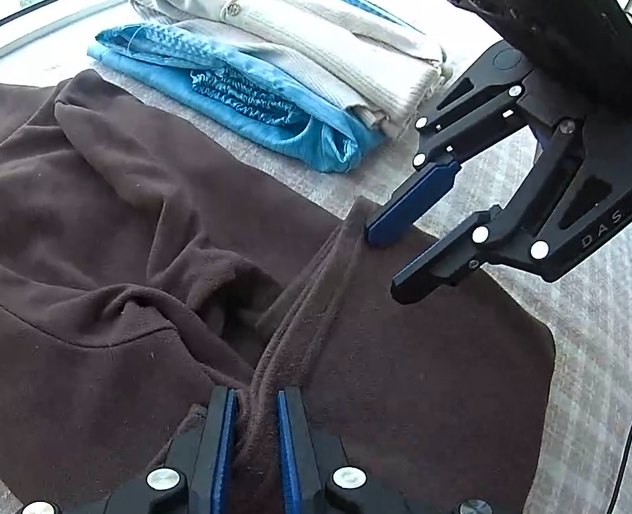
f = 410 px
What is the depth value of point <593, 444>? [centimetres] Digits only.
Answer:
19.9
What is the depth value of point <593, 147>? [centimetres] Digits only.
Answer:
12.9
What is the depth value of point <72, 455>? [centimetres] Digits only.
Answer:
10.7
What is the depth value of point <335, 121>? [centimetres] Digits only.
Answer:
24.5
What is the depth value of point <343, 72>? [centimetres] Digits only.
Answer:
26.4
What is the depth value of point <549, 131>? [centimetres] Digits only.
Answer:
15.1
